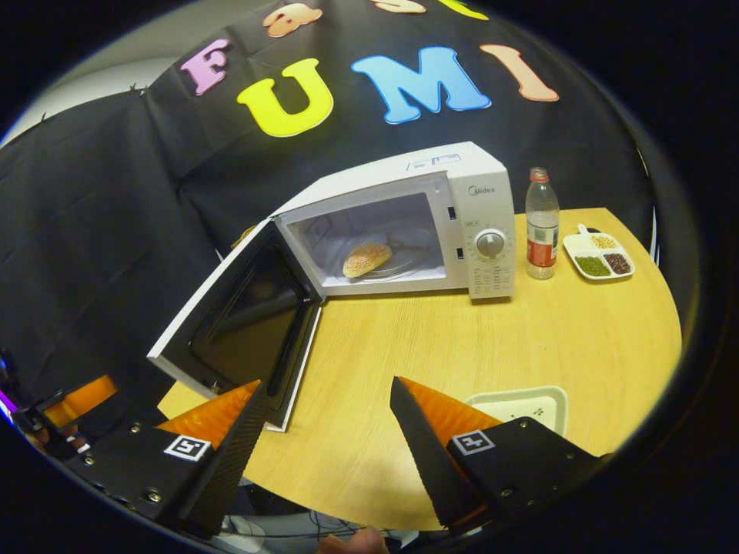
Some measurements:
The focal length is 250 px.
What's the depth to the point at (398,462)? Answer: I'd say 8.6 inches.
Distance of the point at (387,343) from the lens? Answer: About 15.7 inches from the camera.
farther from camera: the point at (466,387) or the point at (205,126)? Answer: The point at (205,126) lies farther out.
